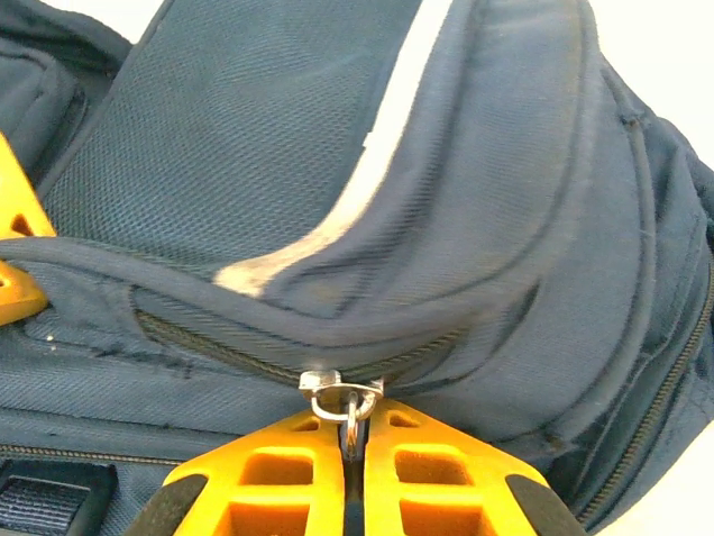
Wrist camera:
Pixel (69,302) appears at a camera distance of 8.4 cm.
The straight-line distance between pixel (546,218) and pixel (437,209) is 2.2 cm.
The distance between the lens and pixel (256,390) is 8.9 cm.
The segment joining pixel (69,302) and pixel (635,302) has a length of 12.5 cm.
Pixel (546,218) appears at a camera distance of 8.8 cm.
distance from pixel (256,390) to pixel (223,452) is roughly 2.0 cm
